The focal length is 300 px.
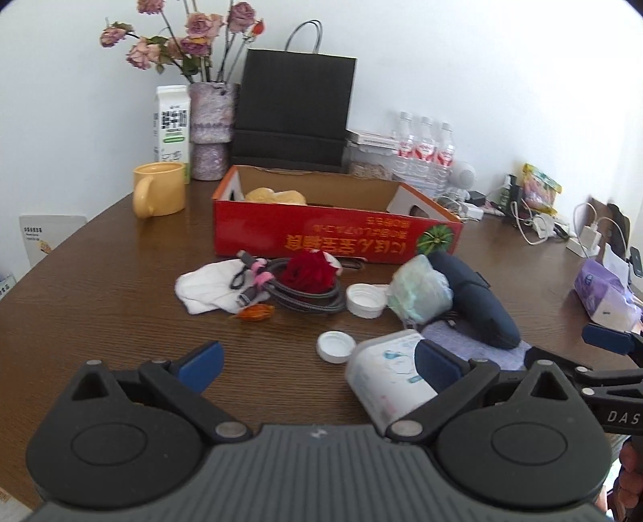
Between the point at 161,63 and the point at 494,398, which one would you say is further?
the point at 161,63

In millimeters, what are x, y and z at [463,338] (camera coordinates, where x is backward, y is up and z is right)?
(-249, -65, 133)

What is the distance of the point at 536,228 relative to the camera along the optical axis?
715mm

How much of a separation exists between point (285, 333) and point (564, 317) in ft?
1.327

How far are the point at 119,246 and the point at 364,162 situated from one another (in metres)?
0.550

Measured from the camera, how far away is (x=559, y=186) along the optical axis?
793mm

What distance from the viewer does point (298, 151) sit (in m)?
0.651

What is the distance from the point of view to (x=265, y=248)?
35.5 cm

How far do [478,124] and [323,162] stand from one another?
0.501 m

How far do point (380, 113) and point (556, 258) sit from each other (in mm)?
587

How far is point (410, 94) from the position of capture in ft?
2.258

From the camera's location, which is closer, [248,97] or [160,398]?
[160,398]

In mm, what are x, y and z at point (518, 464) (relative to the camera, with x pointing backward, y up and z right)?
(-40, -39, 39)

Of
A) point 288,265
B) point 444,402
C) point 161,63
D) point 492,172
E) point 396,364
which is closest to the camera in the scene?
point 444,402

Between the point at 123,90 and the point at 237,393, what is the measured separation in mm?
888

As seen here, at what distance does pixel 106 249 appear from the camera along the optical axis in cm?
33.6

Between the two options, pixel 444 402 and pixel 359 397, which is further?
pixel 359 397

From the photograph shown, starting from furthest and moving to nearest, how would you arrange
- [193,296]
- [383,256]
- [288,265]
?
1. [383,256]
2. [288,265]
3. [193,296]

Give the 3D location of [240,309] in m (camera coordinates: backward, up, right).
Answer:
(-0.262, -0.037, -0.071)

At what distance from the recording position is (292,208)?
332 millimetres

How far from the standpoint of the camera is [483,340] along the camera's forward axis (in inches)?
9.82

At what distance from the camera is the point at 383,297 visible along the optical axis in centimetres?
29.8

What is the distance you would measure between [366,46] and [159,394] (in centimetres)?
84.1
